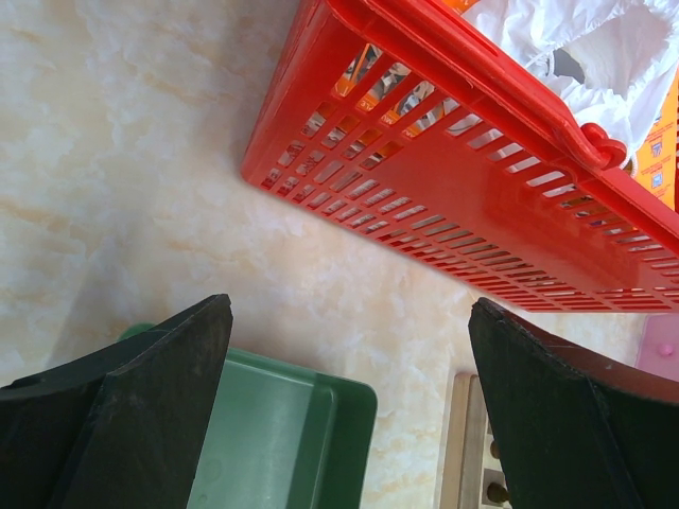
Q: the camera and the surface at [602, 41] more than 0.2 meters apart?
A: yes
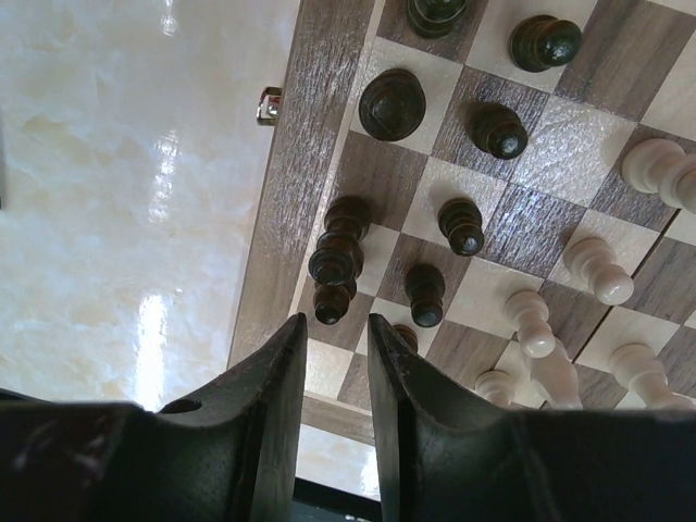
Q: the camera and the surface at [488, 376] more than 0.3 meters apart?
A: no
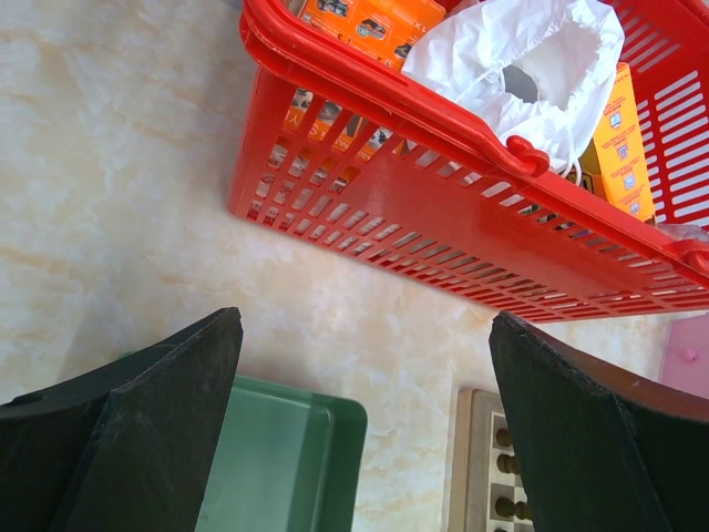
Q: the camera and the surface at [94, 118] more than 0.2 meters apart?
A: yes
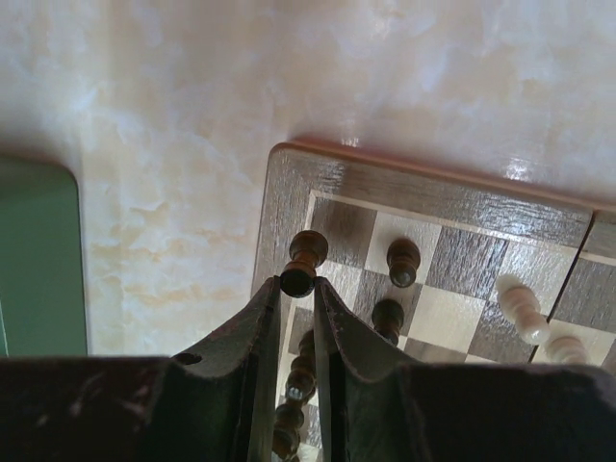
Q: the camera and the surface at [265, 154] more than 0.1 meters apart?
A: yes
